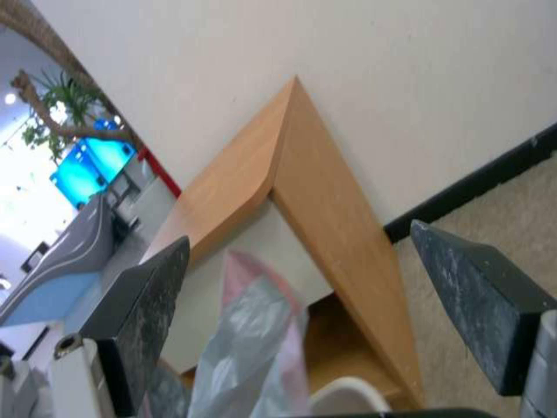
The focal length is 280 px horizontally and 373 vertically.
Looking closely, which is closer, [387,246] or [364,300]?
[364,300]

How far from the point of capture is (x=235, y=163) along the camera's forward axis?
0.514m

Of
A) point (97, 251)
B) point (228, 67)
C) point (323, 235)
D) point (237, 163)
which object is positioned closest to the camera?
point (323, 235)

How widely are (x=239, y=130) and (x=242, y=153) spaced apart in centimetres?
21.9

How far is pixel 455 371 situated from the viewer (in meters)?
0.518

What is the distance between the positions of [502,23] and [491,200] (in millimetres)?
291

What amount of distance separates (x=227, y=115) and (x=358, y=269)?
422 mm

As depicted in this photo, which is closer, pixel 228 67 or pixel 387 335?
pixel 387 335

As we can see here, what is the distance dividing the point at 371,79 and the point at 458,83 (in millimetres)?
183

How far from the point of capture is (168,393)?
3.227 feet

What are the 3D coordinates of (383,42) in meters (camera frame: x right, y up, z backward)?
(0.218, 0.257, -0.586)

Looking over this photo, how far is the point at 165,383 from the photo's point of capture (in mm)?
1004

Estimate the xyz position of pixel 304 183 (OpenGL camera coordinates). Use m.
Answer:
(0.040, 0.027, -0.422)

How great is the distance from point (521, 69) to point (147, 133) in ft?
2.850

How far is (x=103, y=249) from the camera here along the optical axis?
5.058 m

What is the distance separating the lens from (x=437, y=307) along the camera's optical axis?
60.8 cm

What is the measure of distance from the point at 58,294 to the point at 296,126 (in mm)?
5407

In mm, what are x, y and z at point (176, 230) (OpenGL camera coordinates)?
(-189, -31, -529)

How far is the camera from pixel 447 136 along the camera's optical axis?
65.9 cm

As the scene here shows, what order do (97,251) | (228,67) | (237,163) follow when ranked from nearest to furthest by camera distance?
1. (237,163)
2. (228,67)
3. (97,251)

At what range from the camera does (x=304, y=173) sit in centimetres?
43.5

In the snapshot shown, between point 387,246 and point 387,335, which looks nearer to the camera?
point 387,335

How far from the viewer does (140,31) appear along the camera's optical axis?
63.6cm
